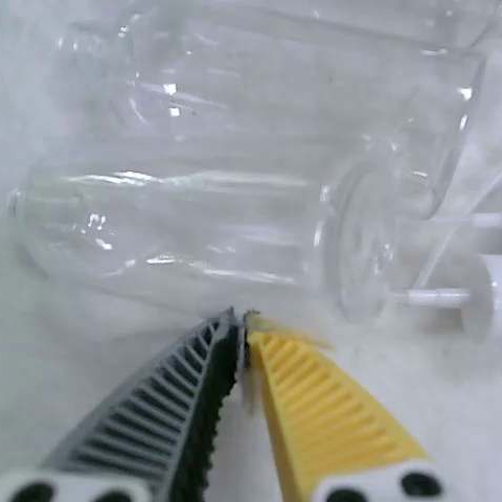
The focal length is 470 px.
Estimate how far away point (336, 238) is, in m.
0.149
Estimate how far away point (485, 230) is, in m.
0.145
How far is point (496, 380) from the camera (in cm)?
13.6
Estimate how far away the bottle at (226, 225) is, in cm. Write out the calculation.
Actual size ≈ 13.2 cm
Endpoints: (11, 218), (393, 231)
Size in the image = √((393 - 11)² + (231 - 218)²) = 382 px
Distance from the camera = focal length × actual size / size in the image = 470 × 13.2 / 382 = 16.2 cm
